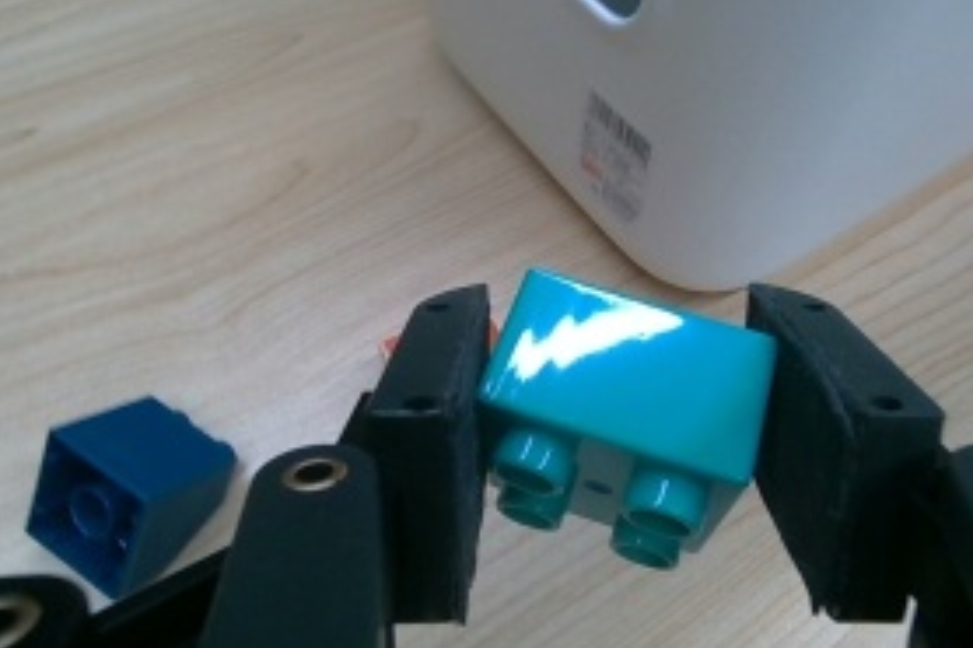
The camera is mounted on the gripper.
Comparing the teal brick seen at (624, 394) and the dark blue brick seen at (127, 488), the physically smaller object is the teal brick.
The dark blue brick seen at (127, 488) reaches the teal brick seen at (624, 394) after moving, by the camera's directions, 101 mm to the right, 32 mm up and 95 mm back.
